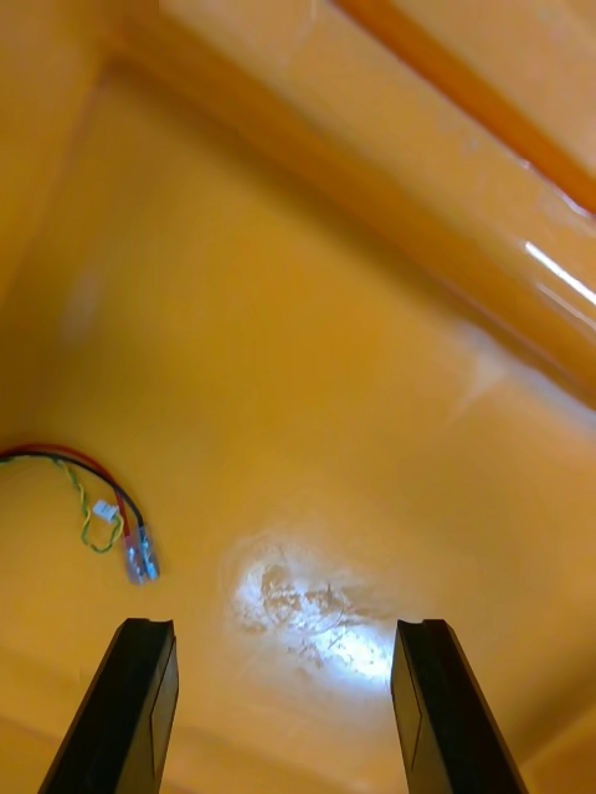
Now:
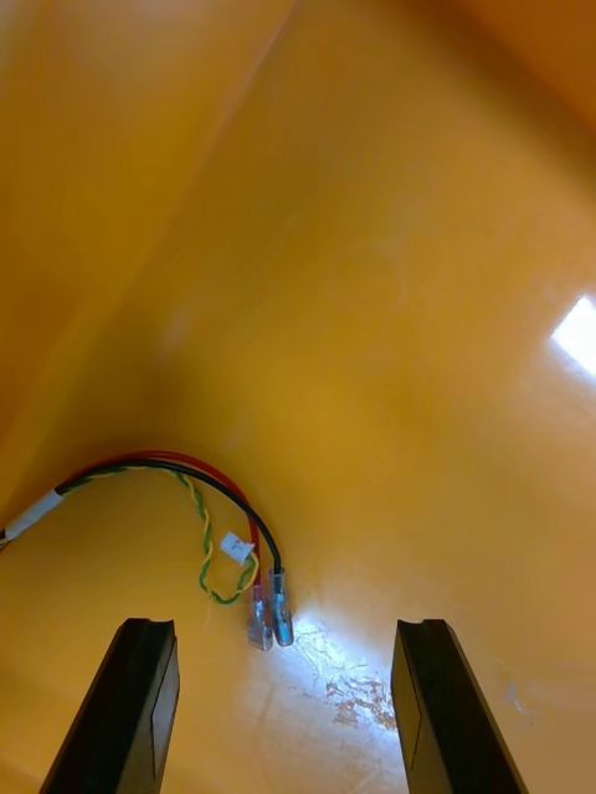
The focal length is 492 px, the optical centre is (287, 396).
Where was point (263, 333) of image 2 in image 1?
[103, 351]
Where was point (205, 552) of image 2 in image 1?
[85, 516]
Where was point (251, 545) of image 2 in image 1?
[116, 507]
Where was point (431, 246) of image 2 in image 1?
[216, 282]
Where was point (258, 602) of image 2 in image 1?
[130, 549]
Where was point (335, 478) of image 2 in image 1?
[173, 453]
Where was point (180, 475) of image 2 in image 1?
[56, 460]
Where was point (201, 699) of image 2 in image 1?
[100, 627]
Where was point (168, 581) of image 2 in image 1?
[59, 540]
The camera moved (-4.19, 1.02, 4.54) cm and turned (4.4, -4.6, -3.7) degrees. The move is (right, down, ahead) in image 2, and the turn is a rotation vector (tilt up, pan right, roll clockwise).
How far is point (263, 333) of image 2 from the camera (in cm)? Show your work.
Match in image 1: (103, 351)
Lens distortion: small
Without the rotation = (103, 351) rotated by (-4.4, 4.6, 3.7) degrees = (150, 379)
Disparity in x = 150 − 263 = -113 px
Pixels from centre = 150 − 287 = -137 px
Depth = (focal length × move right − pixels from centre × move ahead) / disparity = (492 × (-4.19) − (-137) × 4.54) / (-113) = (-2061.48 − (-621.98)) / (-113) = -1439.5 / (-113) = 12.7 cm
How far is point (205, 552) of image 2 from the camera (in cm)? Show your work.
Match in image 1: (85, 516)
Lens distortion: small
Without the rotation = (85, 516) rotated by (-4.4, 4.6, 3.7) degrees = (118, 541)
Disparity in x = 118 − 205 = -87 px
Pixels from centre = 118 − 287 = -169 px
Depth = (focal length × move right − pixels from centre × move ahead) / disparity = (492 × (-4.19) − (-169) × 4.54) / (-87) = (-2061.48 − (-767.26)) / (-87) = -1294.22 / (-87) = 14.9 cm
